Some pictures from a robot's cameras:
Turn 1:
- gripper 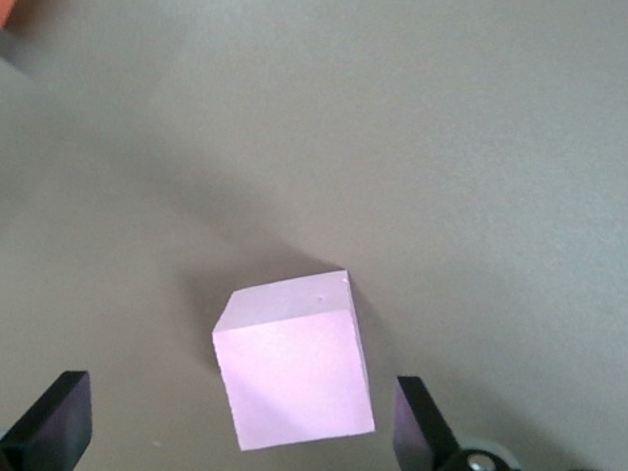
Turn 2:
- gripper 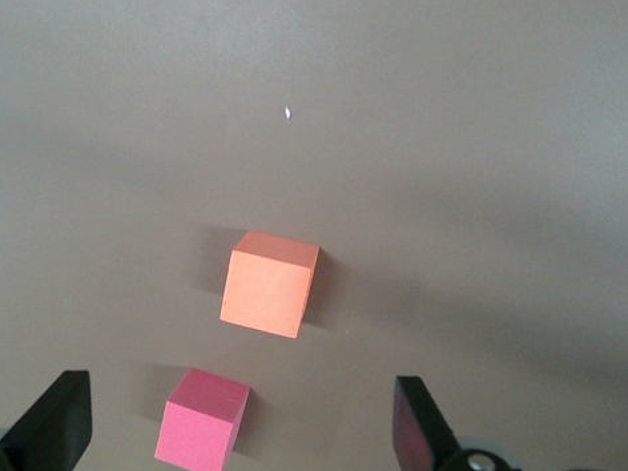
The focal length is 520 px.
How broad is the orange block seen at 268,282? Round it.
about 6 centimeters
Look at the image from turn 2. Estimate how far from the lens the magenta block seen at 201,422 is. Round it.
about 43 centimeters
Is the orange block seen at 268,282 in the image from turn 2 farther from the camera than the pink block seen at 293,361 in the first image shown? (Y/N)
Y
